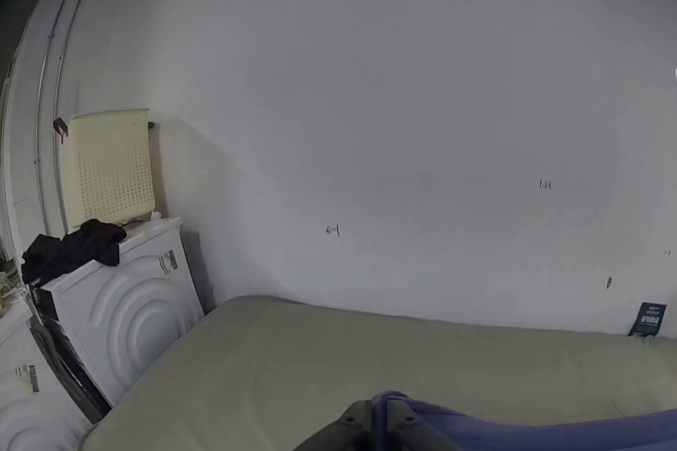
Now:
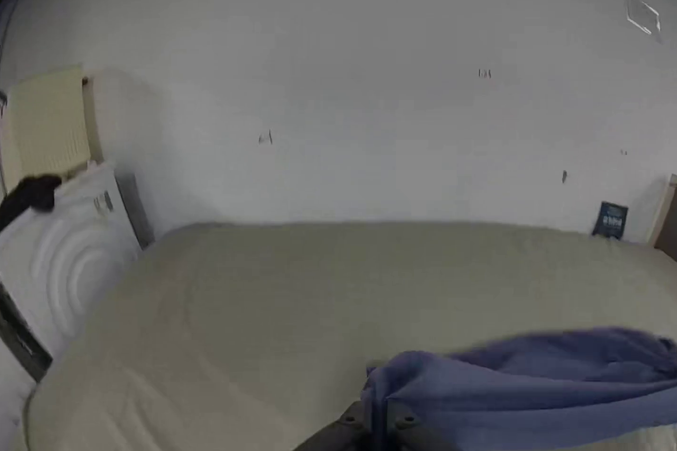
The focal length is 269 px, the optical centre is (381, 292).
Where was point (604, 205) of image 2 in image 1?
[644, 305]
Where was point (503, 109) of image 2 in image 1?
[559, 222]
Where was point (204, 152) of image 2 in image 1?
[271, 231]
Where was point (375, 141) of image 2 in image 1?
[437, 248]
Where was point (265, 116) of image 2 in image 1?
[333, 209]
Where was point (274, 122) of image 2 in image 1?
[342, 217]
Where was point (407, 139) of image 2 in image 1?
[467, 248]
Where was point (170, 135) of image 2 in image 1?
[237, 206]
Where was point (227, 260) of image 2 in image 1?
[292, 353]
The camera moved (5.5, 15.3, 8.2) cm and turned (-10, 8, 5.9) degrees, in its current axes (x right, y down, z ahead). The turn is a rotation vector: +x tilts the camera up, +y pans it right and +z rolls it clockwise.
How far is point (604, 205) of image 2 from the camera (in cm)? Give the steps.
In image 1: (644, 305)
Lens distortion: too large to triangulate
Depth ~ 76.9 cm
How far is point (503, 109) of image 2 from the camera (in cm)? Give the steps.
In image 1: (559, 222)
Lens distortion: too large to triangulate
Depth ~ 61.8 cm
